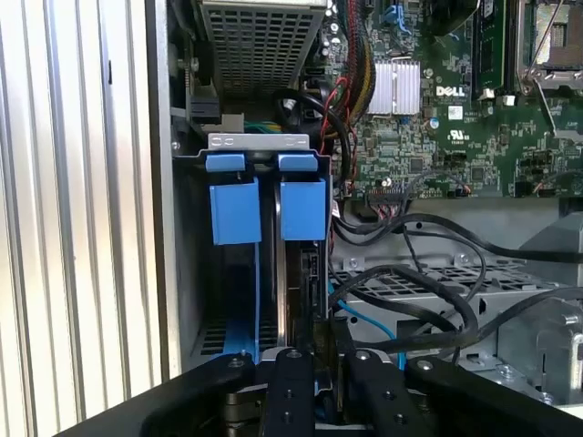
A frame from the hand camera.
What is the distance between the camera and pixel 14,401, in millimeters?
I'd estimate 290 millimeters.

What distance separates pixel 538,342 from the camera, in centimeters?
The depth is 20.7 centimeters.

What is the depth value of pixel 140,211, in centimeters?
The depth is 29.9 centimeters.

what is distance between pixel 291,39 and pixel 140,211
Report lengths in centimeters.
~19.3 centimeters

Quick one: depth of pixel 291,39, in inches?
About 6.9 inches from the camera.

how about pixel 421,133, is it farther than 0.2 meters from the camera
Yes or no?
yes

